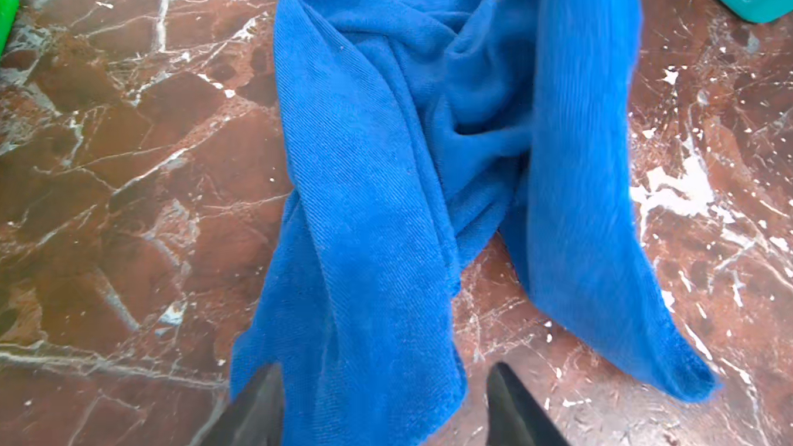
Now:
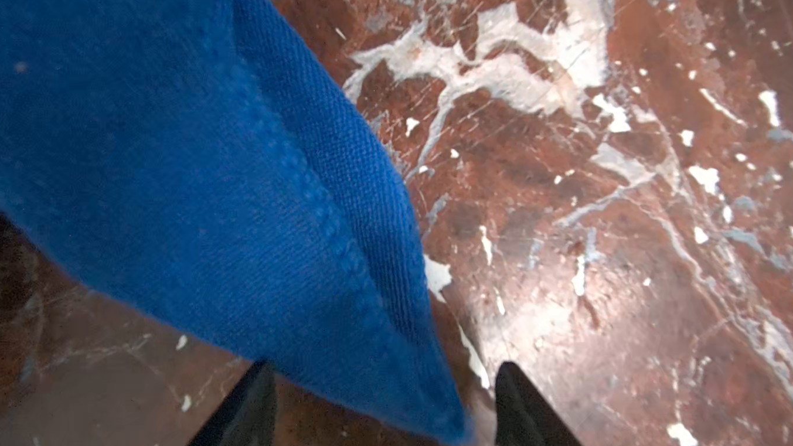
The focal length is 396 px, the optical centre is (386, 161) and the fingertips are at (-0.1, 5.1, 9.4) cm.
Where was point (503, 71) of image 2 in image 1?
[666, 197]
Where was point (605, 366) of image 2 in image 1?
[768, 346]
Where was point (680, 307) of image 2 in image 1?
out of view
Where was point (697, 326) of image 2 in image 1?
out of view
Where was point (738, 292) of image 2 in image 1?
out of view
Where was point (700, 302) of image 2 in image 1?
out of view
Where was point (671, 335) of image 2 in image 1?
out of view
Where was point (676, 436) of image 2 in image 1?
out of view
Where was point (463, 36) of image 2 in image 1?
[642, 182]
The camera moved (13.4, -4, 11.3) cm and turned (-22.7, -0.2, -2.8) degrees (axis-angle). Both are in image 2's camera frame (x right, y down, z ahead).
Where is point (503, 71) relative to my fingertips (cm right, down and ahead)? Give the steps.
Match in image 1: (666, 197)
Lens distortion: small
Corrected for the turn = (666, 197) rotated by (22.7, 0.2, 2.8) degrees = (680, 51)
Disparity in x = 680 - 503 = 177 px
Pixels from centre = 680 - 386 = 294 px
Depth = (focal length × move right - pixels from centre × move ahead) / disparity = (396 × 13.4 - 294 × 11.3) / 177 = (5306.4 - 3322.2) / 177 = 1984.2 / 177 = 11.2 cm
Right of the camera = (x - centre x) × depth / focal length = (503 - 386) × 11.2 / 396 = 3.3 cm
Down from the camera = (y - centre y) × depth / focal length = (71 - 161) × 11.2 / 396 = -2.5 cm
Offset = (right, down, depth) - fingertips = (3.3, -2.5, 11.2) - (-0.1, 5.1, 9.4) = (3.4, -7.6, 1.8) cm
Between the fingers? no
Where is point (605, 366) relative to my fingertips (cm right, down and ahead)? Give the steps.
Match in image 1: (768, 346)
Lens distortion: small
Corrected for the turn = (768, 346) rotated by (22.7, 0.2, 2.8) degrees = (727, 194)
Disparity in y = 194 - 366 = -172 px
Pixels from centre = 194 - 161 = 33 px
Depth = (focal length × move down - pixels from centre × move ahead) / disparity = (396 × (-4) - 33 × 11.3) / (-172) = (-1584 - 372.9) / (-172) = -1956.9 / (-172) = 11.4 cm
Right of the camera ≈ 6.4 cm
Down from the camera ≈ 5.5 cm
Offset = (right, down, depth) - fingertips = (6.4, 5.5, 11.4) - (-0.1, 5.1, 9.4) = (6.5, 0.4, 2.0) cm
Between the fingers? no
